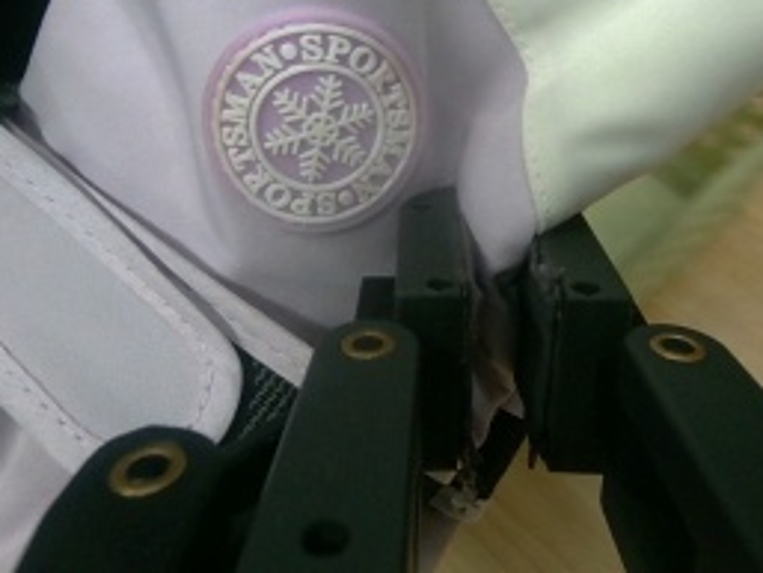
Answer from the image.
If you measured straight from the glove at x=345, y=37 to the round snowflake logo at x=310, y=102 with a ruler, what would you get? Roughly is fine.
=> 1 cm
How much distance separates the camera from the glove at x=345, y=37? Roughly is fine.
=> 9 cm
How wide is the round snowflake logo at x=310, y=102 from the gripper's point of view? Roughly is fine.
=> 3 cm
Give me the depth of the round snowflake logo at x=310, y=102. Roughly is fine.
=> 9 cm
